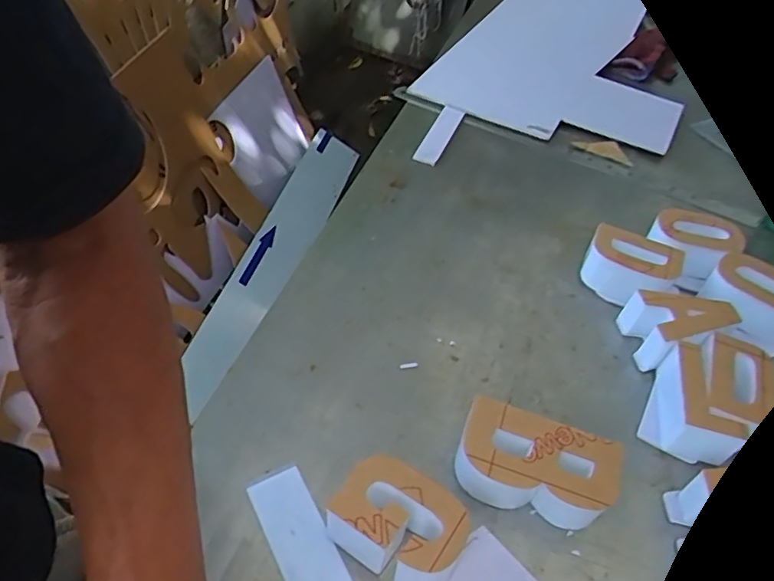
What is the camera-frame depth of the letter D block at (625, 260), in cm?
57.3
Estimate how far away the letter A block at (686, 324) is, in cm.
53.1
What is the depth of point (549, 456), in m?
0.407
